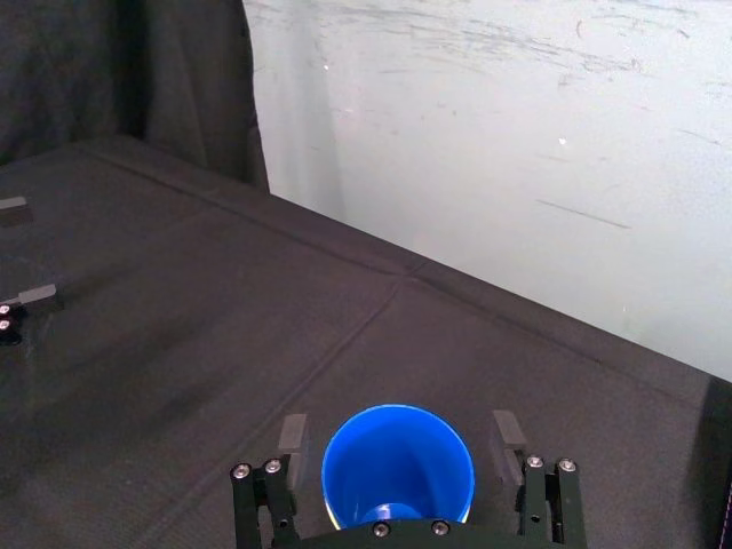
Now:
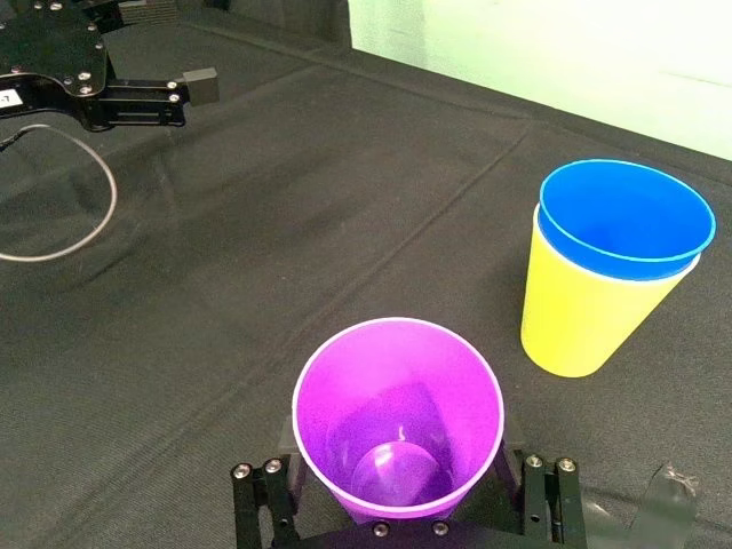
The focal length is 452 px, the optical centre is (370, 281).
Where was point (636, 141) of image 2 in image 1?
[495, 299]
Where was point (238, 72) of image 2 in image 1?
[134, 215]
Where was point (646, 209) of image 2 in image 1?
[435, 452]
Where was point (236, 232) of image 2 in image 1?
[92, 421]
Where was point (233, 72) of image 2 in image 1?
[129, 215]
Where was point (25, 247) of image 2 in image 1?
out of view
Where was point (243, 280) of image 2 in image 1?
[86, 486]
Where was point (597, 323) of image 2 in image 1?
out of view
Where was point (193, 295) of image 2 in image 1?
[28, 509]
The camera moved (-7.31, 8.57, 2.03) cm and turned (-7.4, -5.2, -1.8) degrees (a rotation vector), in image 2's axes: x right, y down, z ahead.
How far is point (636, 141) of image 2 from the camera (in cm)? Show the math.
In image 1: (495, 299)
Lens distortion: small
Without the rotation = (495, 299) rotated by (7.4, 5.2, 1.8) degrees = (541, 245)
Disparity in y = 245 - 141 = 104 px
Pixels from centre = 245 - 281 = -36 px
Depth = (focal length * move down - pixels from centre * move ahead) / disparity = (452 * 8.57 - (-36) * 2.03) / 104 = (3873.64 - (-73.08)) / 104 = 3946.72 / 104 = 37.9 cm
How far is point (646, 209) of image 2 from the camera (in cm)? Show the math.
In image 1: (435, 452)
Lens distortion: small
Without the rotation = (435, 452) rotated by (7.4, 5.2, 1.8) degrees = (470, 393)
Disparity in y = 393 - 209 = 184 px
Pixels from centre = 393 - 281 = 112 px
Depth = (focal length * move down - pixels from centre * move ahead) / disparity = (452 * 8.57 - 112 * 2.03) / 184 = (3873.64 - 227.36) / 184 = 3646.28 / 184 = 19.8 cm
